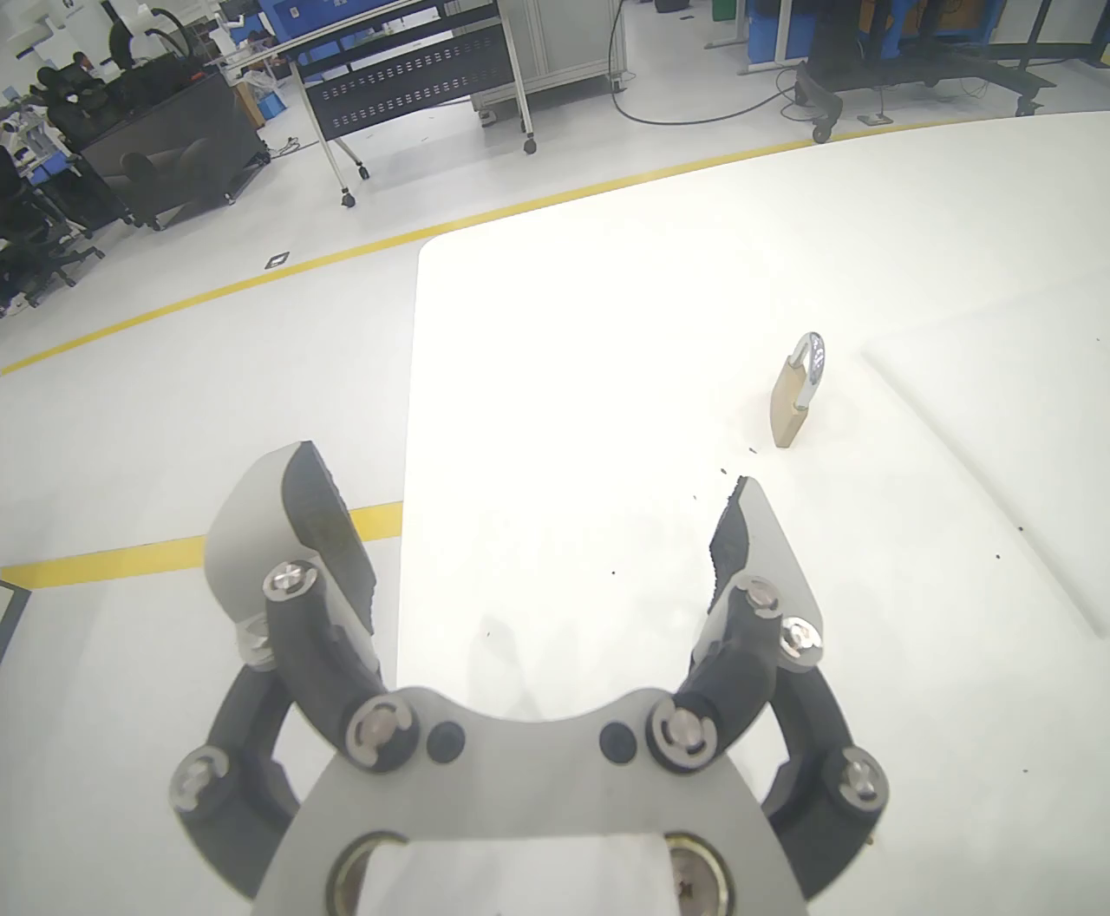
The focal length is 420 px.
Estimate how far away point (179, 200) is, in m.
2.88
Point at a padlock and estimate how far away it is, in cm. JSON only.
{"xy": [794, 395], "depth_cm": 22.3}
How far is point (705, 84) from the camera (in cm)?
242.4
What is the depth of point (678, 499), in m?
0.24
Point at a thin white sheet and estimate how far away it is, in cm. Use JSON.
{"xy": [972, 450], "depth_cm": 22.4}
